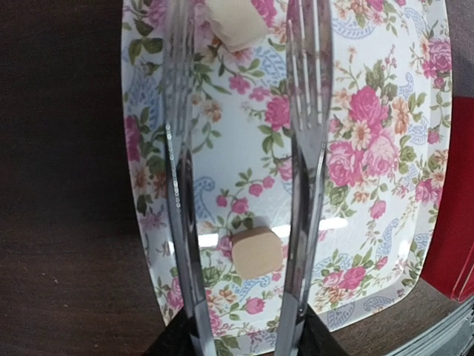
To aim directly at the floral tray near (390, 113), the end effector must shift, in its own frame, up.
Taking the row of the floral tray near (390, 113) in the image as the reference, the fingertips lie below it.
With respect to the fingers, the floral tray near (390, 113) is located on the right.
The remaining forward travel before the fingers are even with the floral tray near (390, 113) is 3.3 inches.
